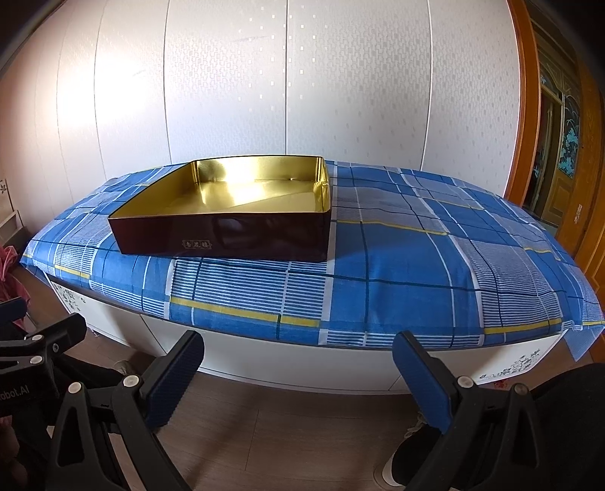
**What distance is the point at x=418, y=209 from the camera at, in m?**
0.328

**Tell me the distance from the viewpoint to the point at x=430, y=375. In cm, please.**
6.8

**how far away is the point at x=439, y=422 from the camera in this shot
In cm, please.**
5.5

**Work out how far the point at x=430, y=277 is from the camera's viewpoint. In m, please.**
0.204

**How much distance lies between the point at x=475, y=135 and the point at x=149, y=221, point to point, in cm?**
78.2

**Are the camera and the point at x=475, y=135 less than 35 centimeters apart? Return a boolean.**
False

